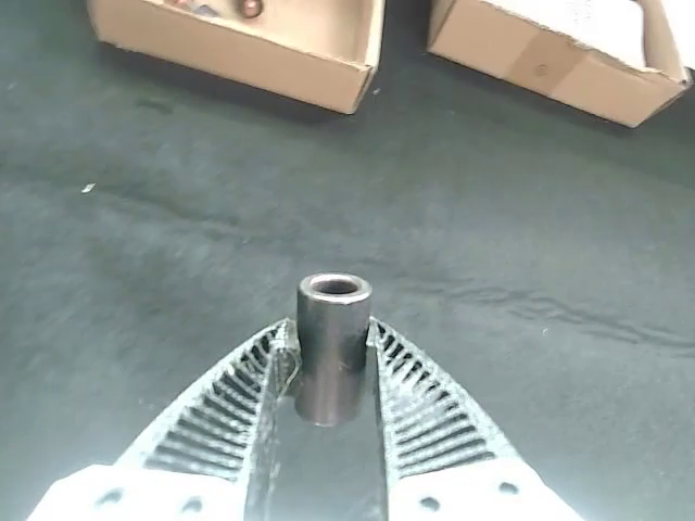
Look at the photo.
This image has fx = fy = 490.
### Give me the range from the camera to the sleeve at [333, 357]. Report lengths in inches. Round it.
Approximately 5 inches.

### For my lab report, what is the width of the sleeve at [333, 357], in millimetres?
16 millimetres

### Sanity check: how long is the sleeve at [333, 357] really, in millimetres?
around 40 millimetres

